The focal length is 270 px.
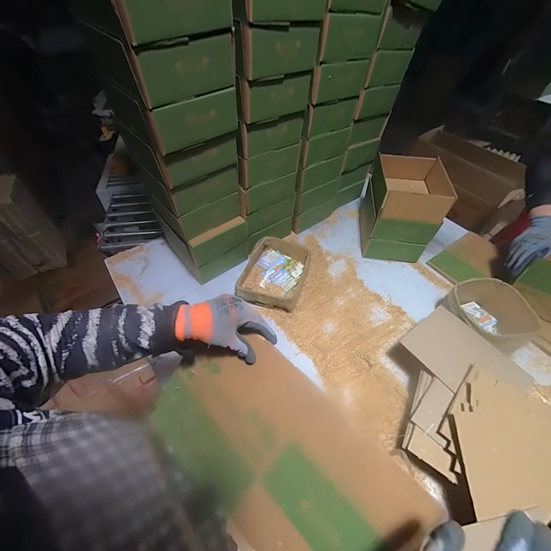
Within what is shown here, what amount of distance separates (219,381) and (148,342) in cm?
16.2

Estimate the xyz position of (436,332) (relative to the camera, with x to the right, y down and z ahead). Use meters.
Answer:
(0.398, 0.140, 0.678)

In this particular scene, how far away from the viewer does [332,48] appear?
69.2 centimetres

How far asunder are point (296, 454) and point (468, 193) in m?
1.67

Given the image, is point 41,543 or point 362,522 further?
point 362,522

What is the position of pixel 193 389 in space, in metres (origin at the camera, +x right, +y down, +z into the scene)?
(-0.155, 0.215, 0.517)

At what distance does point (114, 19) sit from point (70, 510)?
622 mm

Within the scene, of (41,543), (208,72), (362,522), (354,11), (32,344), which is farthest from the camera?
(354,11)

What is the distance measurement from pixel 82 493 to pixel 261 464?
0.941ft

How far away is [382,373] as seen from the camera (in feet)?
2.31

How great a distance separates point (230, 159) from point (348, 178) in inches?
22.12

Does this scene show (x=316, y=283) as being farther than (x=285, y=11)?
Yes

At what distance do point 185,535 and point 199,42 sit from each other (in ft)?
2.34

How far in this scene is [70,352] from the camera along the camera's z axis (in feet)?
1.25

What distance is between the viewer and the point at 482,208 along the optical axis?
1.52 metres

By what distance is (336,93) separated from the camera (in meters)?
0.77

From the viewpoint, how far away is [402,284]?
0.91 meters

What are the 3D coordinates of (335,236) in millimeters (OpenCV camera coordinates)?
(237, -152, 1076)

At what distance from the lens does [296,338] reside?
30.77 inches

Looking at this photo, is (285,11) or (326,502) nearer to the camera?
(326,502)

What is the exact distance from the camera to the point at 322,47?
64.1 cm

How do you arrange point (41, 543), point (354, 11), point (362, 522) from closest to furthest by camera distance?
point (41, 543) < point (362, 522) < point (354, 11)

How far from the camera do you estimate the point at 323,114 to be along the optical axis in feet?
2.60
